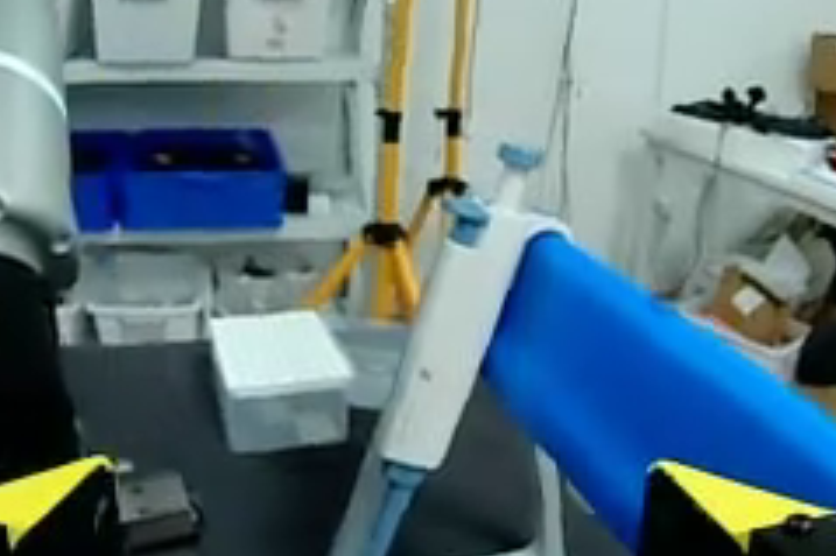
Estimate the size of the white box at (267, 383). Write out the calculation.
Actual span ≈ 10.9 cm
Edge pixels: (217, 389), (352, 373)
Span in the image = √((352 − 217)² + (389 − 373)²) = 136 px
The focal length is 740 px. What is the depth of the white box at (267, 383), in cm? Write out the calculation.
Distance from the camera = focal length × actual span / span in the image = 740 × 10.9 / 136 = 59.3 cm
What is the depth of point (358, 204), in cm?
207.8
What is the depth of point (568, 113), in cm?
264.0
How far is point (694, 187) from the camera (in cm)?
284.4
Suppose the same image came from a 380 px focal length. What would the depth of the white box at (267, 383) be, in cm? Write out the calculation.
Distance from the camera = focal length × actual span / span in the image = 380 × 10.9 / 136 = 30.5 cm
